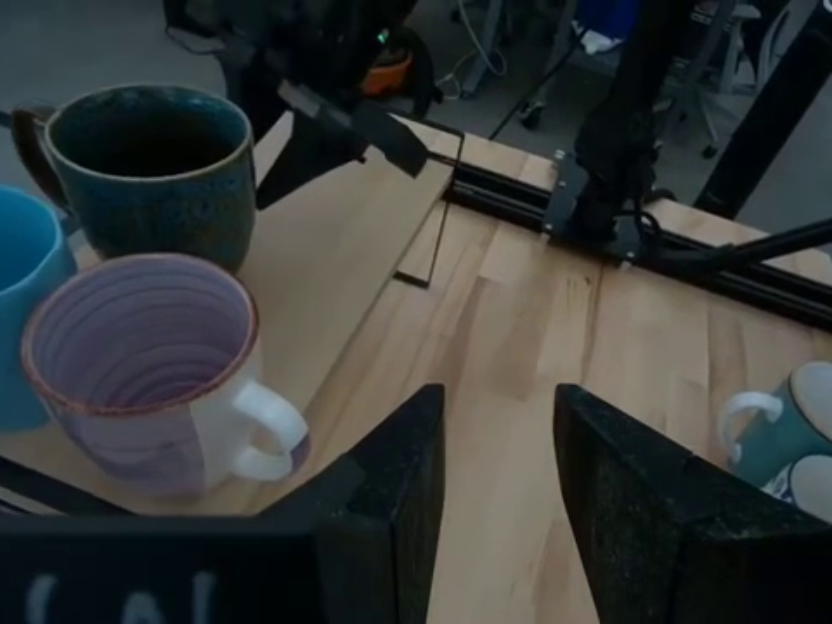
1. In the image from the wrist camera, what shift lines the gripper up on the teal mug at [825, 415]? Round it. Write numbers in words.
Right by twenty-eight centimetres and down by seventeen centimetres
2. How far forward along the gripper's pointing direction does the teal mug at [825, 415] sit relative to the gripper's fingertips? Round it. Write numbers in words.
Twenty-nine centimetres
